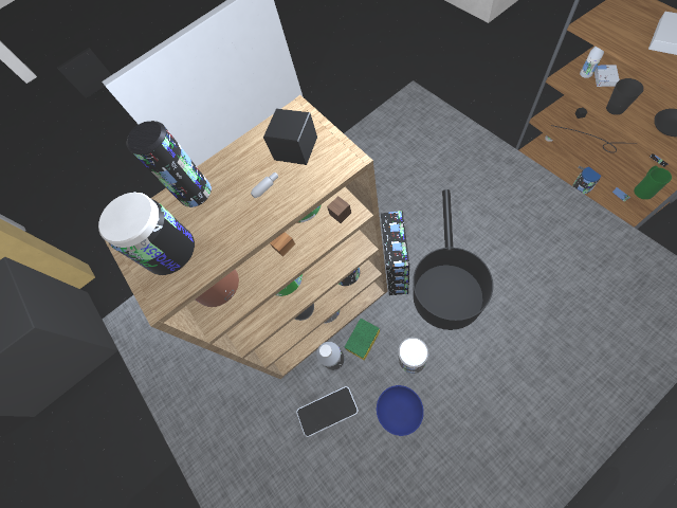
* **Distance (the sponge at pixel [362, 339], the pot at pixel [451, 282]):** 0.31 m
* **the pot at pixel [451, 282] depth value:** 1.10 m
* **measured depth of the sponge at pixel [362, 339]:** 1.03 m
